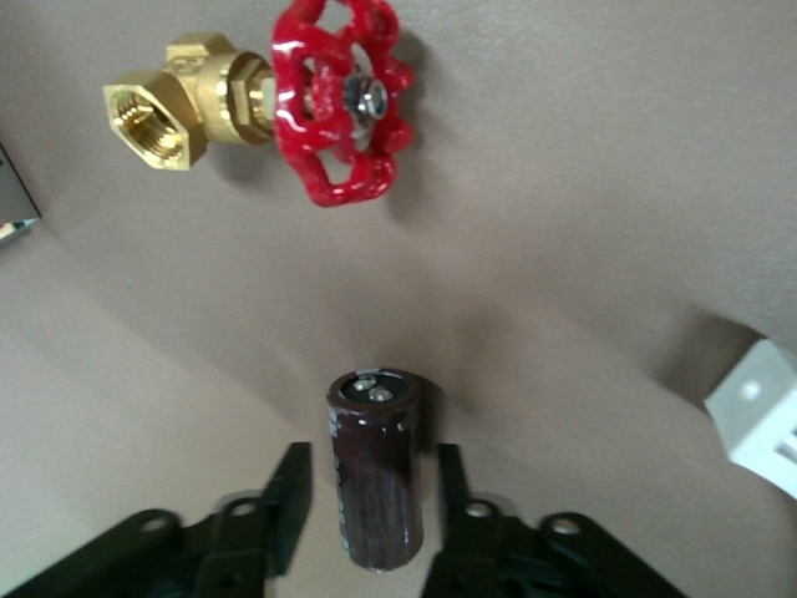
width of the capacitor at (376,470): 3 centimeters
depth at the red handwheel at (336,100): 10 centimeters
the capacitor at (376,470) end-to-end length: 7 centimeters
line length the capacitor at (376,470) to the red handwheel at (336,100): 10 centimeters
